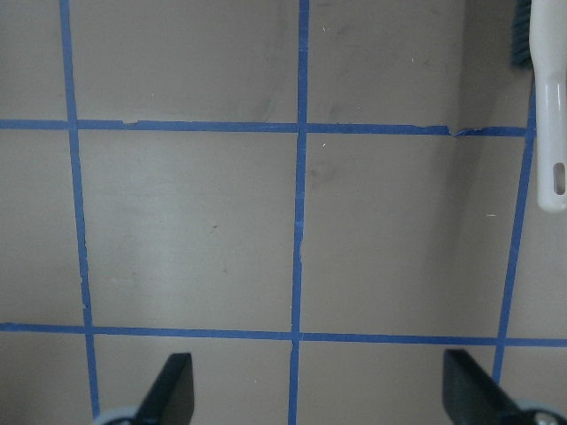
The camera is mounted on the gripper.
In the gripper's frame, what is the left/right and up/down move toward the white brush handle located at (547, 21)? right 21.5 centimeters, up 20.5 centimeters
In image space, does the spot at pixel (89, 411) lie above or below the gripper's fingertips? below
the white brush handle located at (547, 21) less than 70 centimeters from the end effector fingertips yep
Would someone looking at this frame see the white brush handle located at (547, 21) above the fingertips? yep
